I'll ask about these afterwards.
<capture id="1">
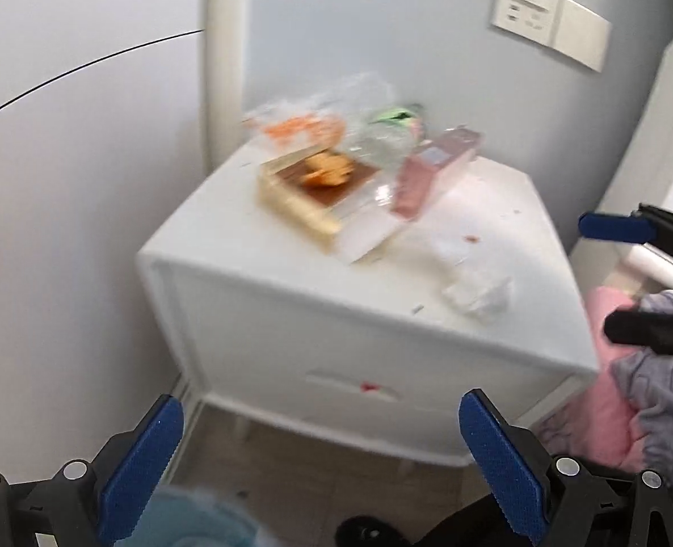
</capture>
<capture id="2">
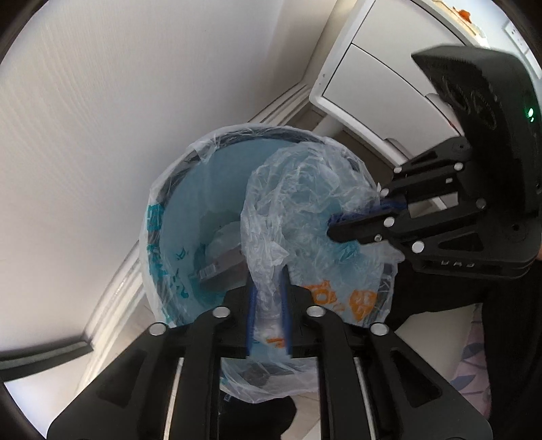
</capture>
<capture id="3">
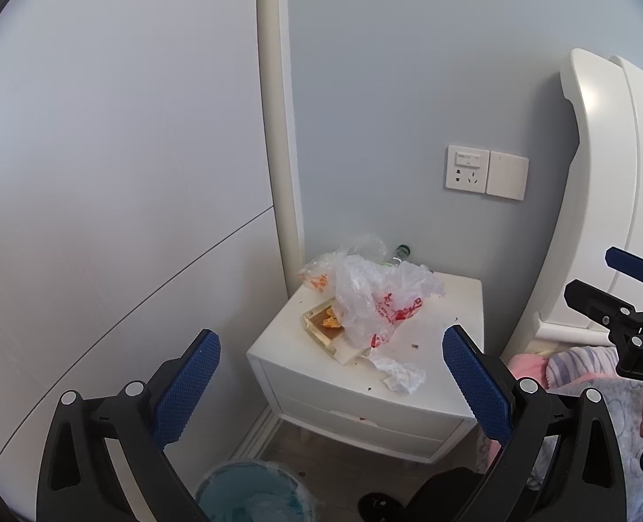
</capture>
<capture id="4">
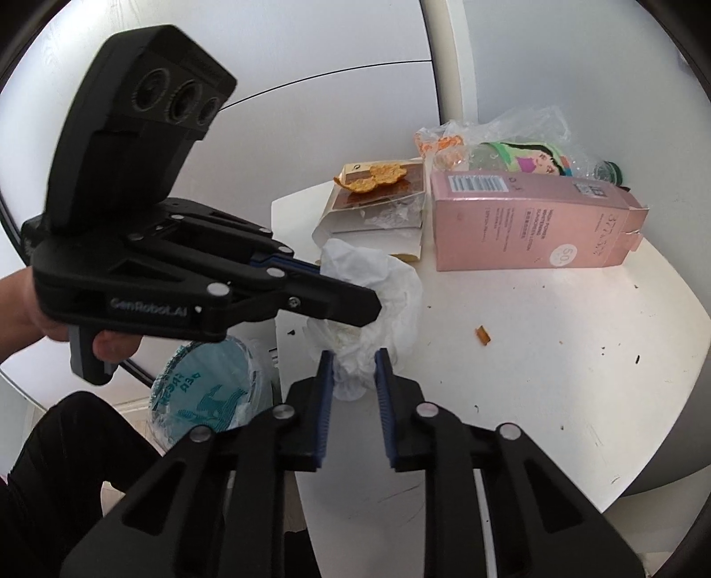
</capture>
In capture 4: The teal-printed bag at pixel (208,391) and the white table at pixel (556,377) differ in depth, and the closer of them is the white table.
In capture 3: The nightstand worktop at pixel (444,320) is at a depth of 17.2 inches.
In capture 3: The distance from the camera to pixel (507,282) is 19.9 inches.
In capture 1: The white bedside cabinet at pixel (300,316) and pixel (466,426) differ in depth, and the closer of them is pixel (466,426).
